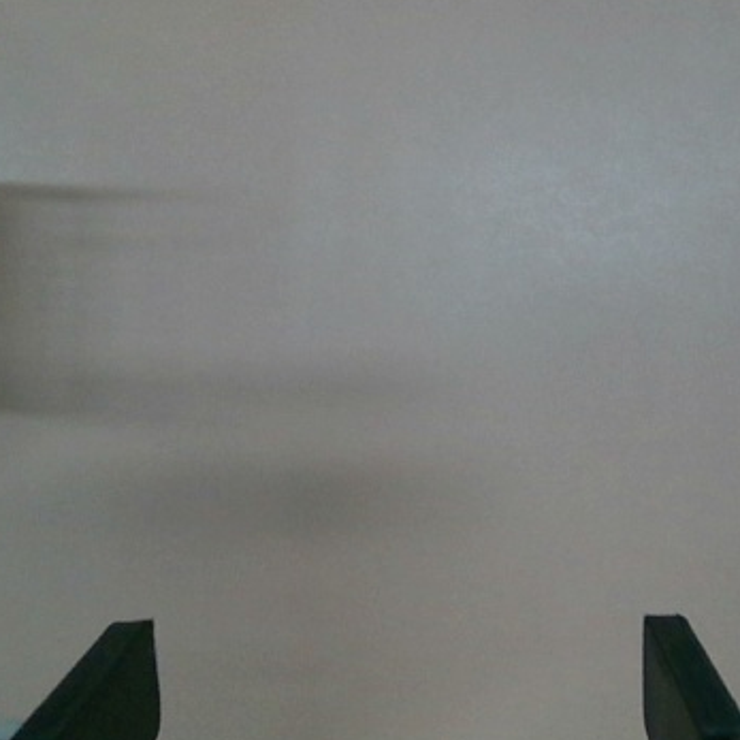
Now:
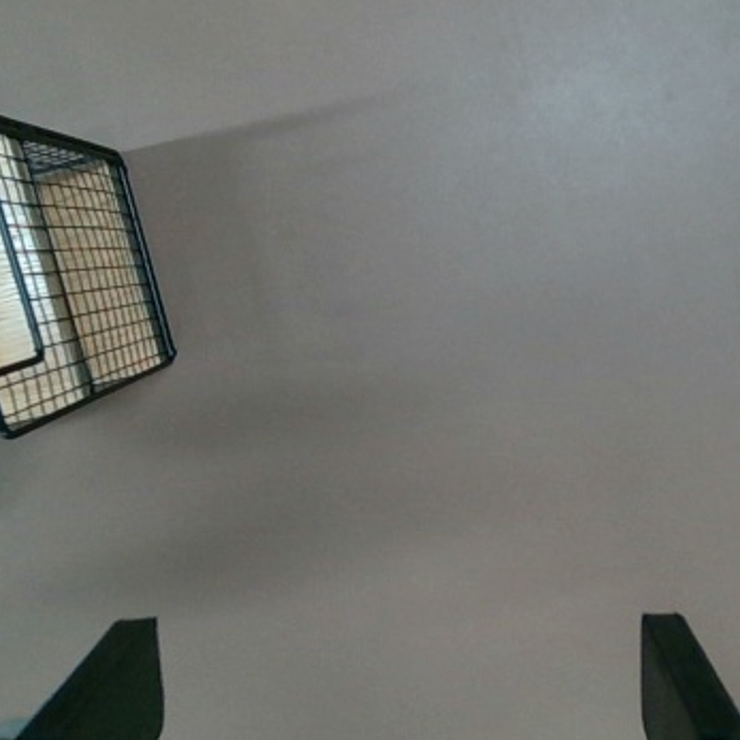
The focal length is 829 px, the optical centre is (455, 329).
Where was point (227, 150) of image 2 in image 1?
[4, 202]
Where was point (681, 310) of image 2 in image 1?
[394, 466]
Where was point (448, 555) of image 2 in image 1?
hidden
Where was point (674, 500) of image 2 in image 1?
[346, 644]
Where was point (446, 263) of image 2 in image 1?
[183, 363]
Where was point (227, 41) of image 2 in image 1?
[31, 103]
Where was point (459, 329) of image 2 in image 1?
[179, 428]
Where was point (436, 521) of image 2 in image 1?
[112, 604]
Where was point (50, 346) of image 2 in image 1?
out of view
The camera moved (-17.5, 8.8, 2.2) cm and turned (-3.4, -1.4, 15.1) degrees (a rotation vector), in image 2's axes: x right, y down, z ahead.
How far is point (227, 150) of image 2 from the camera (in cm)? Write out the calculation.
Match in image 1: (4, 202)
Lens distortion: small
With the camera's turn undone = (4, 202) rotated by (3.4, 1.4, -15.1) degrees = (3, 273)
Parallax in x = 3 - 227 = -224 px
Pixels from centre = 3 - 455 = -452 px
Depth = (focal length × move right - pixels from centre × move ahead) / parallax = (829 × (-17.5) - (-452) × 2.2) / (-224) = (-14507.5 - (-994.4)) / (-224) = -13513.1 / (-224) = 60.3 cm
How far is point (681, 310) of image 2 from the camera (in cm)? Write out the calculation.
Match in image 1: (394, 466)
Lens distortion: small
With the camera's turn undone = (394, 466) rotated by (3.4, 1.4, -15.1) degrees = (446, 425)
Parallax in x = 446 - 681 = -235 px
Pixels from centre = 446 - 455 = -9 px
Depth = (focal length × move right - pixels from centre × move ahead) / parallax = (829 × (-17.5) - (-9) × 2.2) / (-235) = (-14507.5 - (-19.8)) / (-235) = -14487.7 / (-235) = 61.6 cm
